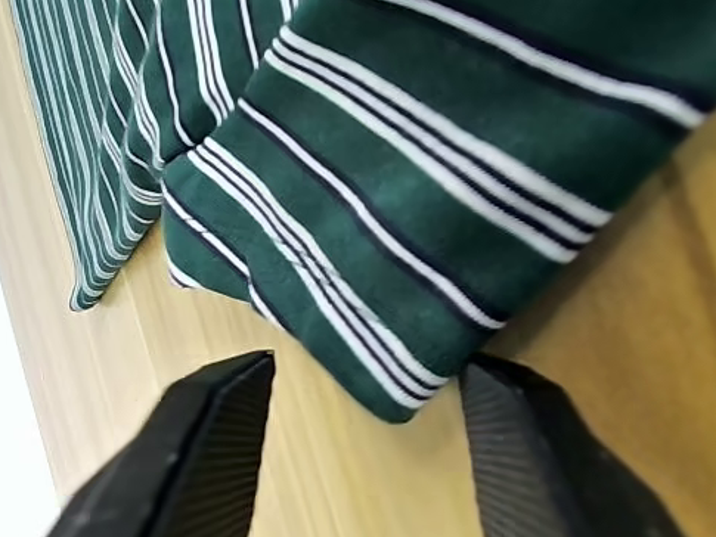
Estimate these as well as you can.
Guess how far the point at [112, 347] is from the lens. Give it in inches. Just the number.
11

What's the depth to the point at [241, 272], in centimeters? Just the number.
13

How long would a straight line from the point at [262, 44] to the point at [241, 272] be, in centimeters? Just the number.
6

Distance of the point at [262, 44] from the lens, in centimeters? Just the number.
12

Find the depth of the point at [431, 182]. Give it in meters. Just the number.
0.09

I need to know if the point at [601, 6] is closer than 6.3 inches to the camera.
yes

